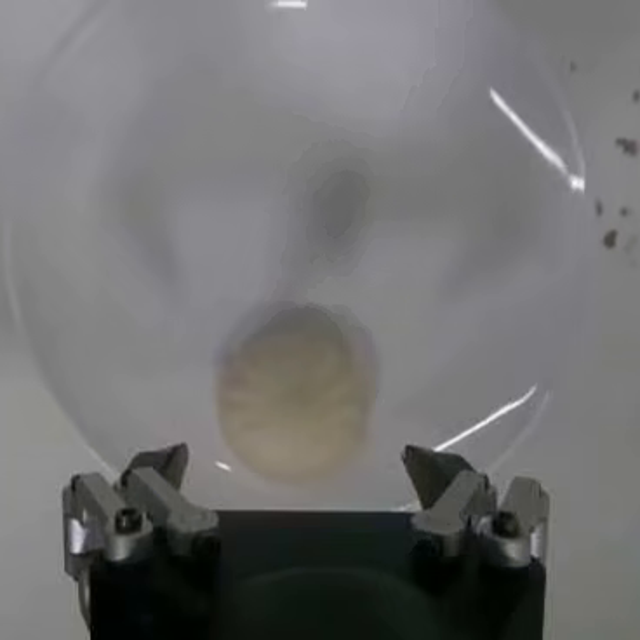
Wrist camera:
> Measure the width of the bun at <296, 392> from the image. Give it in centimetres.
The bun at <296, 392>: about 8.6 centimetres.
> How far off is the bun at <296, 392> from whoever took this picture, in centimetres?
31.8 centimetres from the camera.
